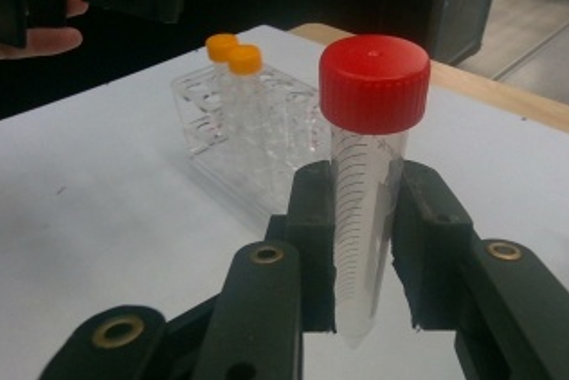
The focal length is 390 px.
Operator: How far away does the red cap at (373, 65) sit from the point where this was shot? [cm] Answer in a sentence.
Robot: Along the camera's viewing axis, the red cap at (373, 65) is 6.5 cm out.
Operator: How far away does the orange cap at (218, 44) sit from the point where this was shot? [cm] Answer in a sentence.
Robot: Along the camera's viewing axis, the orange cap at (218, 44) is 24.7 cm out.
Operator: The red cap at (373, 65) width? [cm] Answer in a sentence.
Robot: The width across the red cap at (373, 65) works out to 1.8 cm.
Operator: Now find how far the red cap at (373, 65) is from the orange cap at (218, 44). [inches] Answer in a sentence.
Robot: The actual distance between the orange cap at (218, 44) and the red cap at (373, 65) is close to 8.4 in.
